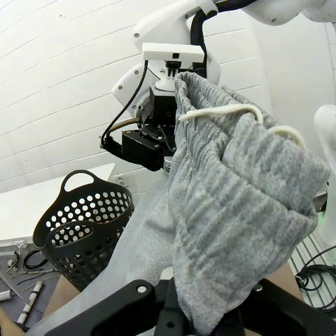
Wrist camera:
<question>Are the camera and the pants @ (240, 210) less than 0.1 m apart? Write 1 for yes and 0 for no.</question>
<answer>1</answer>
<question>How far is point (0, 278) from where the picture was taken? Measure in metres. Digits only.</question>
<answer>1.841</answer>
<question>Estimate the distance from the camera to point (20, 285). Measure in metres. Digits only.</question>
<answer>1.688</answer>
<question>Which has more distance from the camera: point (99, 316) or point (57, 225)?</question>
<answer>point (57, 225)</answer>
